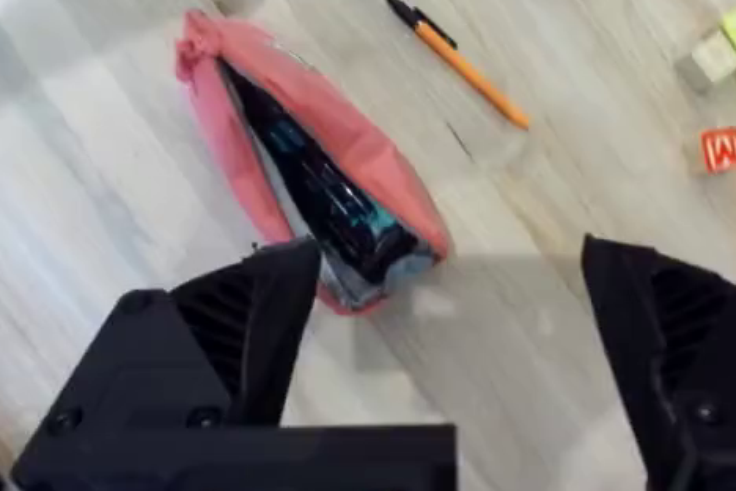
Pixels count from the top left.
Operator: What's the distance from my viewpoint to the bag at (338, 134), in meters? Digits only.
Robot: 0.351
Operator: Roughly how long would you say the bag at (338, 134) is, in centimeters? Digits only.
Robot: 20.4
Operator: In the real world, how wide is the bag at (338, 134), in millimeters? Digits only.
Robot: 89
